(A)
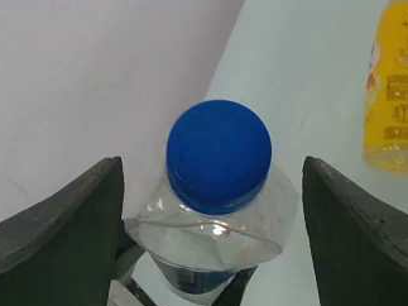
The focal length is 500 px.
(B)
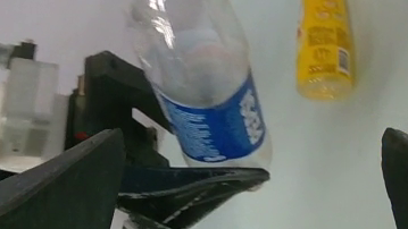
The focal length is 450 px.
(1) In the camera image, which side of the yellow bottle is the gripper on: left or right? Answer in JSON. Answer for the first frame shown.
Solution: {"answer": "left"}
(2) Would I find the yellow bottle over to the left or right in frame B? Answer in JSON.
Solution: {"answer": "right"}
